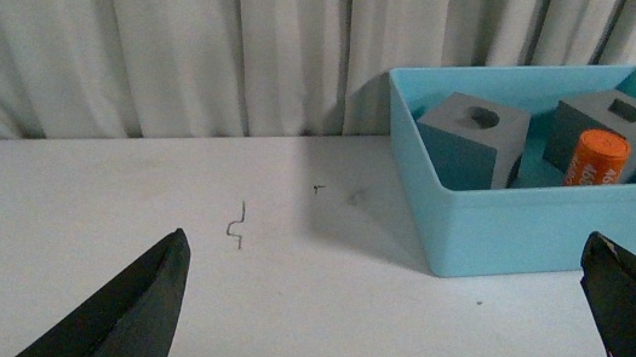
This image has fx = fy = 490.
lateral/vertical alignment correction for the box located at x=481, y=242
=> right 11.7 centimeters / down 21.0 centimeters
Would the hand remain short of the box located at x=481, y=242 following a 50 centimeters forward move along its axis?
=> no
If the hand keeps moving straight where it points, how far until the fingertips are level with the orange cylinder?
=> 29.1 centimeters
